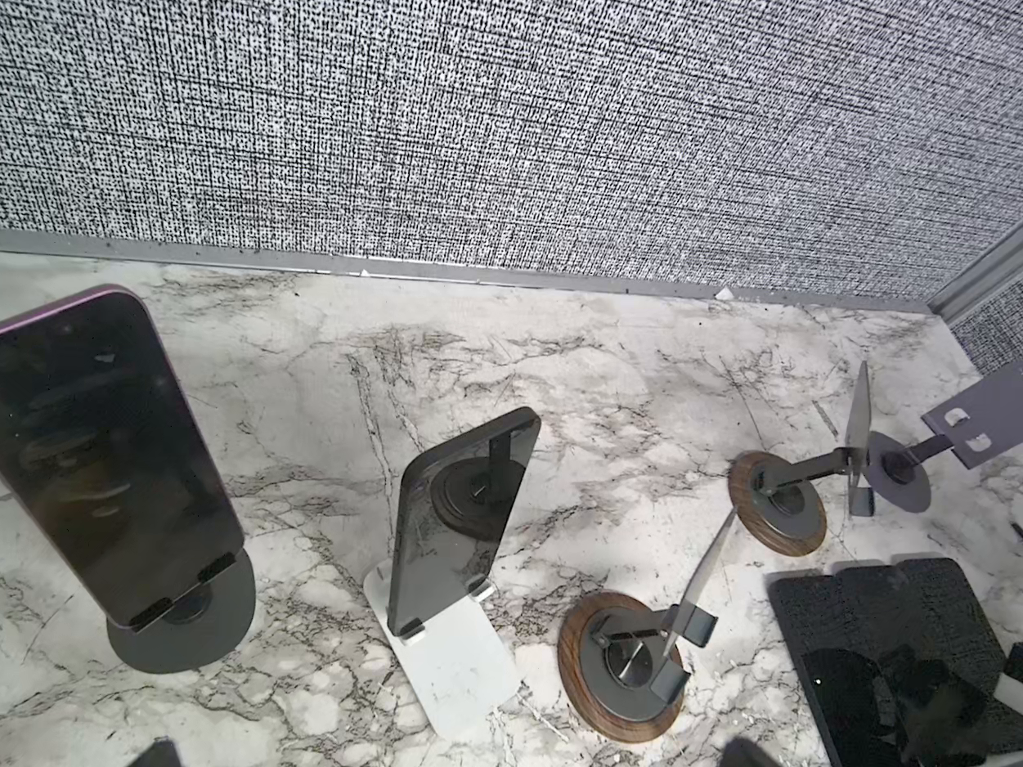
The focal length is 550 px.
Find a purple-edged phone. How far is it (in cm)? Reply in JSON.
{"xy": [61, 390], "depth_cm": 20.5}
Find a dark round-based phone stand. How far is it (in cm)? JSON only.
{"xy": [204, 625], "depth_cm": 33.2}
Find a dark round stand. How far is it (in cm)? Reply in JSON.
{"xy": [787, 519], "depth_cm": 47.5}
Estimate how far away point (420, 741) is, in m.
0.333
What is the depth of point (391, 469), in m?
0.413
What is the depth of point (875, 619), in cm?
45.1
